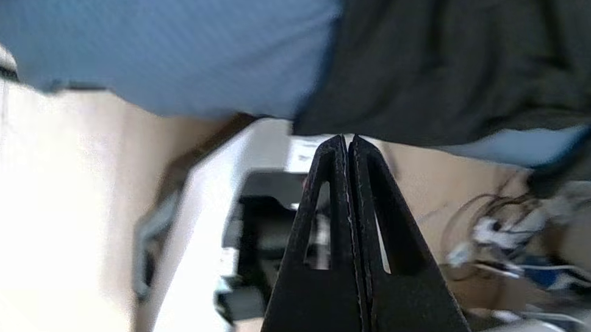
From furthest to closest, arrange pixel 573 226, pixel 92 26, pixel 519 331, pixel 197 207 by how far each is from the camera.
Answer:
pixel 573 226
pixel 197 207
pixel 519 331
pixel 92 26

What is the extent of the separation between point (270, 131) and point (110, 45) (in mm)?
452

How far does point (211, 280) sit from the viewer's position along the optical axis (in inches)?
29.30

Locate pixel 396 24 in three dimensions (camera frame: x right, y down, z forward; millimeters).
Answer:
(85, -118, 327)

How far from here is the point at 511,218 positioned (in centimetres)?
133.0

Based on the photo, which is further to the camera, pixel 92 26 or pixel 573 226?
pixel 573 226

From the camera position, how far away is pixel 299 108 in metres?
0.364

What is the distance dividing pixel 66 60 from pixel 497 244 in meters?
1.418

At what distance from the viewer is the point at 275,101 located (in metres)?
0.352

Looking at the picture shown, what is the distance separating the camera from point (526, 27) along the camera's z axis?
0.371 m

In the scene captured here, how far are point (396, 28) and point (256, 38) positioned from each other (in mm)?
120

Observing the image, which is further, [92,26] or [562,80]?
[562,80]

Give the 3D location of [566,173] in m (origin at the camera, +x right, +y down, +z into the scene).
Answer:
(0.362, 0.011, 0.511)

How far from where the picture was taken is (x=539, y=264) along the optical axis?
136.4 centimetres

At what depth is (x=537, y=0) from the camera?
364 millimetres

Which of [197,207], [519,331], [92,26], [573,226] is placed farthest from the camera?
[573,226]

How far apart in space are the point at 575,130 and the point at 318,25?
1.222 feet

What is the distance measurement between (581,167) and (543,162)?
4.4 centimetres

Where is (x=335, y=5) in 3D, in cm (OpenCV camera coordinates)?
(3.0, -12.2, 29.8)

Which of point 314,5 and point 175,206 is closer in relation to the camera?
point 314,5

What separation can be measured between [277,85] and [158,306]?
21.73 inches

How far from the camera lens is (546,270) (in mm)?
1337

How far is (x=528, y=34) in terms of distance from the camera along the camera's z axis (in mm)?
374
